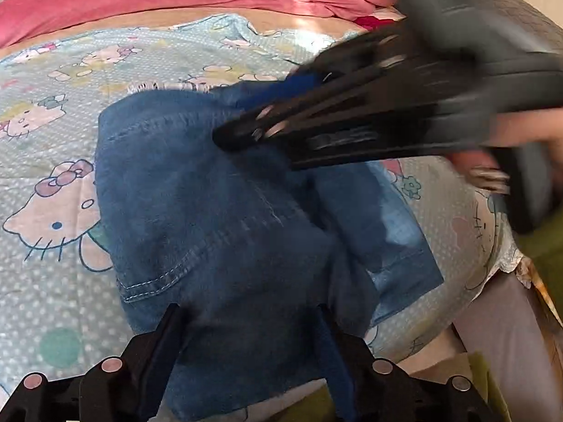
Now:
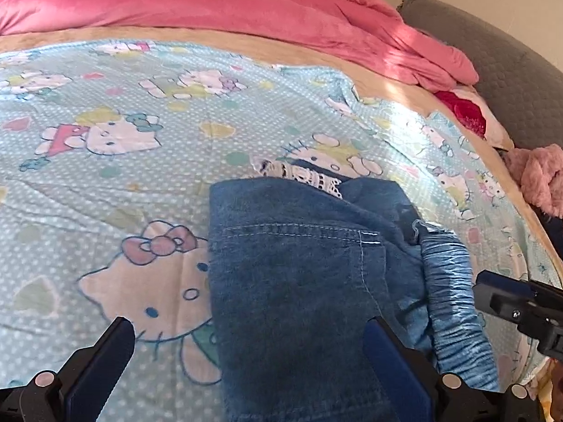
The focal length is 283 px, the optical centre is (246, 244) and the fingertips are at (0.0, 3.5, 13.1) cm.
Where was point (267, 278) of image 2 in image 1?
[139, 165]
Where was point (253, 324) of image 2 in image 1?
[129, 203]
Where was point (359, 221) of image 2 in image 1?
[226, 106]
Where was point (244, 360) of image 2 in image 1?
[124, 236]
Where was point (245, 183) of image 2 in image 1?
[119, 106]
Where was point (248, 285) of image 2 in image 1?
[123, 174]
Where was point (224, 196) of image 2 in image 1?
[105, 118]
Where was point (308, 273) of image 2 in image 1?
[176, 155]
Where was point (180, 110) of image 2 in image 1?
[82, 84]
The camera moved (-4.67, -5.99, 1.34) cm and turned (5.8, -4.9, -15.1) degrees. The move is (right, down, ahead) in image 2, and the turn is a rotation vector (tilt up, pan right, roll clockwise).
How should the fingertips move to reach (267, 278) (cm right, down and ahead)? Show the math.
Same point in image 1: (139, 165)
Lens distortion: too large to triangulate
Depth: about 13.4 cm
Right of the camera = (x - centre x) * depth / focal length = (267 - 246) * 13.4 / 283 = 1.0 cm
Down from the camera = (y - centre y) * depth / focal length = (278 - 244) * 13.4 / 283 = 1.6 cm
Offset = (right, down, depth) - fingertips = (1.0, 1.6, 13.4) - (0.0, 3.5, 13.1) = (1.0, -1.9, 0.3) cm
Is that point where the fingertips would close? maybe
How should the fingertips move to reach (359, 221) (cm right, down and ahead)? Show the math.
Same point in image 1: (226, 106)
Lens distortion: too large to triangulate
Depth: about 16.0 cm
Right of the camera: about 6.7 cm
Down from the camera: about -1.4 cm
Offset = (right, down, depth) - fingertips = (6.7, -1.4, 16.0) - (0.0, 3.5, 13.1) = (6.7, -4.9, 2.9) cm
Is that point where the fingertips would close? no
